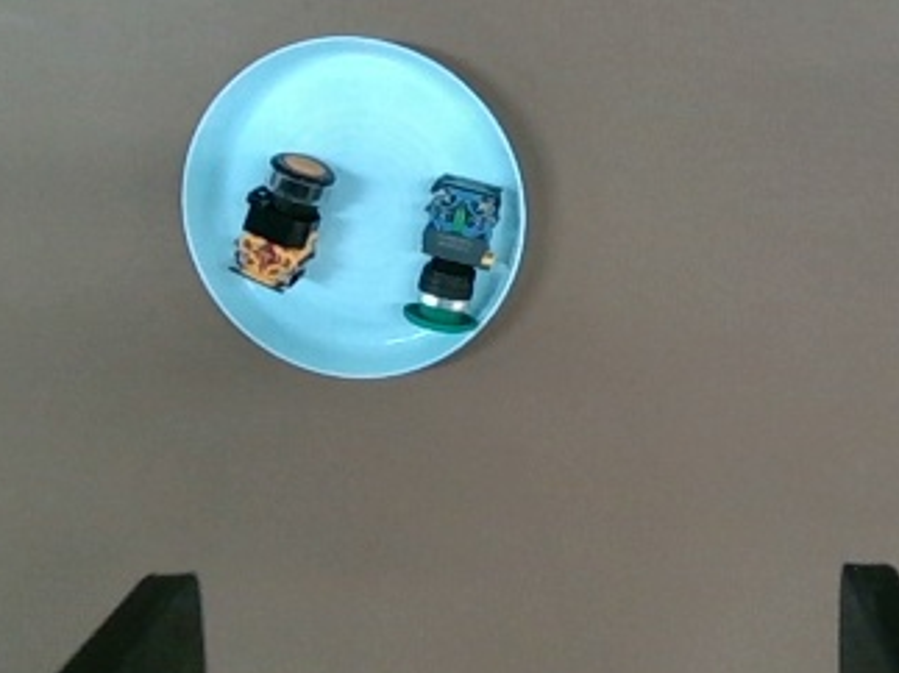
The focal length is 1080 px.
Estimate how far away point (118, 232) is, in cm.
60.4
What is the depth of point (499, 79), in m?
0.573
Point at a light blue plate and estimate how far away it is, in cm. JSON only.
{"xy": [354, 101], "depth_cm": 57.8}
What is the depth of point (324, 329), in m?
0.597
